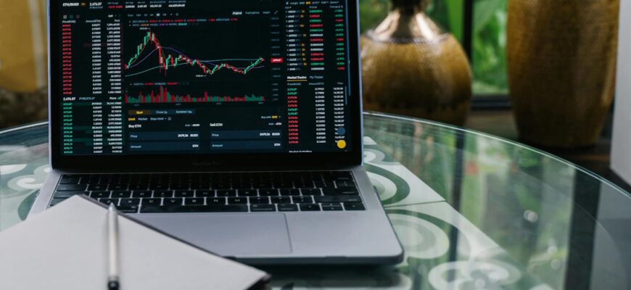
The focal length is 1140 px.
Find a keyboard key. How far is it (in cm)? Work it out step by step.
Position in the image: (196, 209)
Endpoints: (140, 209), (246, 208)
Span in pixels = sqrt((246 - 140)**2 + (209 - 208)**2) = 106 px
True span ~ 9.2 cm
Depth = focal length * true span / span in pixels = 1140 * 9.2 / 106 = 98.9 cm
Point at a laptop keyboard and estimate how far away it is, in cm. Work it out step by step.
Position in the image: (217, 191)
Endpoints: (56, 191), (359, 195)
Span in pixels = sqrt((359 - 56)**2 + (195 - 191)**2) = 303 px
True span ~ 27.0 cm
Depth = focal length * true span / span in pixels = 1140 * 27.0 / 303 = 101.6 cm
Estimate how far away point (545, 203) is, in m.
1.050
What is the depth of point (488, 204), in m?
1.048
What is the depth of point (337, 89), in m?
1.082
